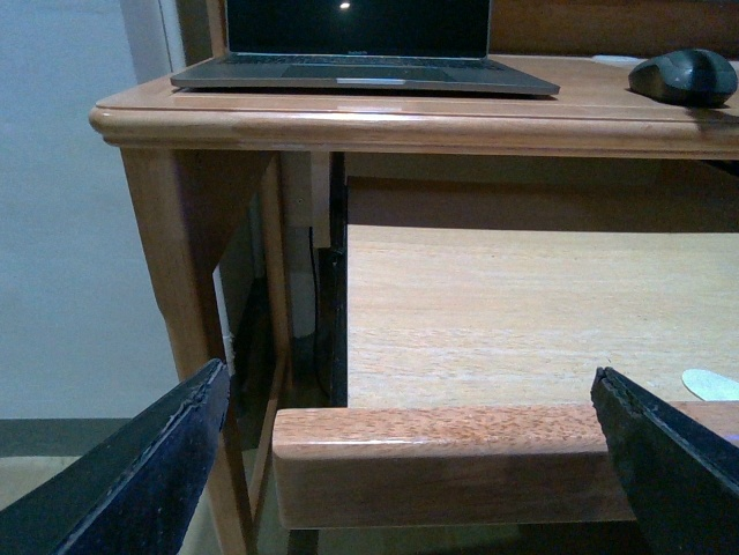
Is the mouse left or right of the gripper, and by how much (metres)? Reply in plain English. Seen from the wrist camera, the mouse is offset from the fingertips by 0.240 meters right.
